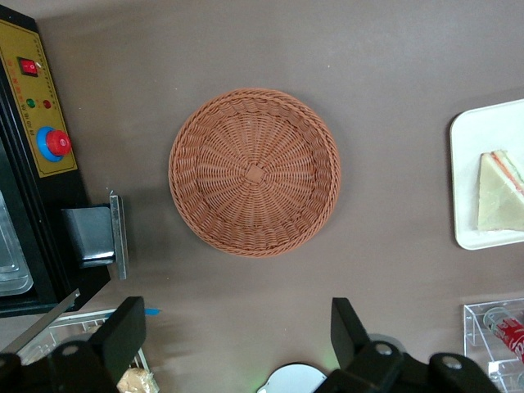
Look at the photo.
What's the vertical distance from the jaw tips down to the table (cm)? 44 cm
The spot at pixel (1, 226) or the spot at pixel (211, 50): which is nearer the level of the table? the spot at pixel (211, 50)
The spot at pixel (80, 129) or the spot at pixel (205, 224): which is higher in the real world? the spot at pixel (205, 224)
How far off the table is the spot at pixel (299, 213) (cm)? 2 cm
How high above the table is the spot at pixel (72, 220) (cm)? 9 cm
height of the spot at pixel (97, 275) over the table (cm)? 6 cm
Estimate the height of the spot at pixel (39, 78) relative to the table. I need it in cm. 5 cm
